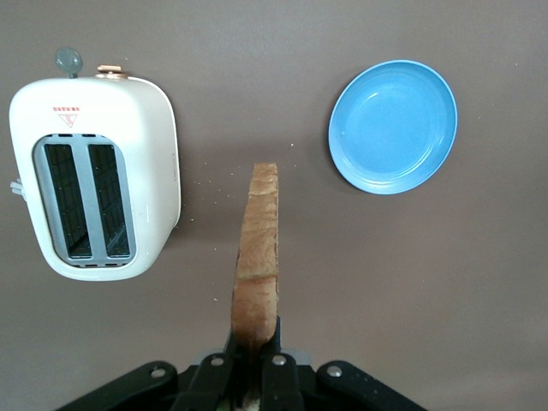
Prompt: Rotating the image by a half turn, which half holds the toaster, right or left?
Response: right

Prompt: Hit the toaster from its left side, as seen in the image: would it move toward the picture's middle?
Response: yes

